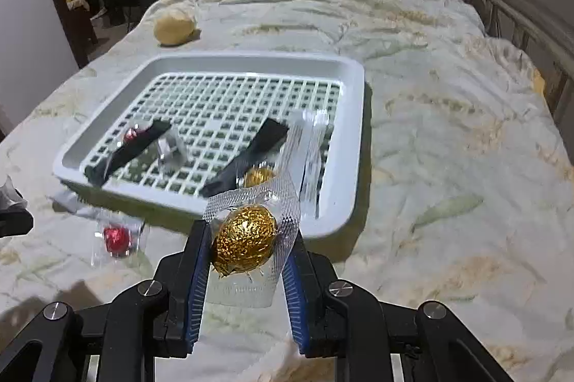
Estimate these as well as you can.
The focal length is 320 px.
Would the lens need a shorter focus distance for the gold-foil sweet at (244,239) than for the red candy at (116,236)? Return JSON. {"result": "yes"}
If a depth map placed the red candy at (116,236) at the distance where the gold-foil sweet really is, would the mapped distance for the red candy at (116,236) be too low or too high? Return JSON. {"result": "too low"}
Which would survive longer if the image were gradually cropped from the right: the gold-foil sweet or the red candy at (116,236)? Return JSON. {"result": "the red candy"}
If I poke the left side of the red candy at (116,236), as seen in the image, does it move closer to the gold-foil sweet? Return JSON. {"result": "yes"}
